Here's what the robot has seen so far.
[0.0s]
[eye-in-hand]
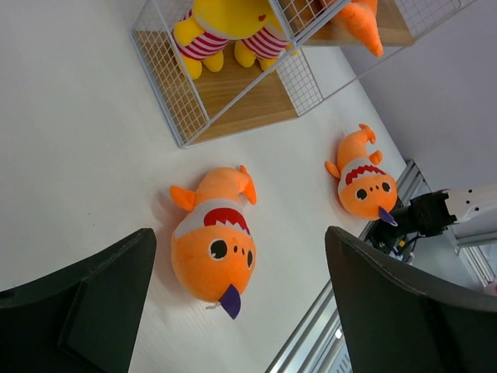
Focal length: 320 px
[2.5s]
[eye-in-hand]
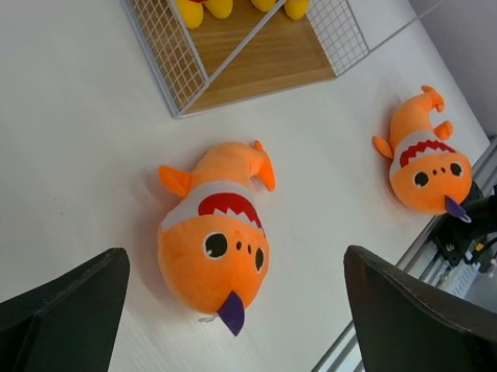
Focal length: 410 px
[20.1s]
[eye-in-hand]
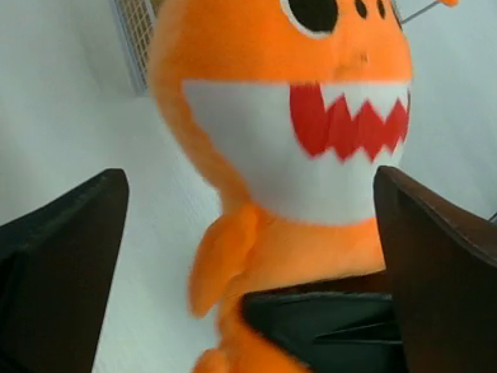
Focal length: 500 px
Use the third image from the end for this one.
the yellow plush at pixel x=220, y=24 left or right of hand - Left
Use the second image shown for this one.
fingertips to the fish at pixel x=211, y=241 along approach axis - 12.1 centimeters
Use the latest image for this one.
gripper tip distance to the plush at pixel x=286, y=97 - 3.6 centimeters
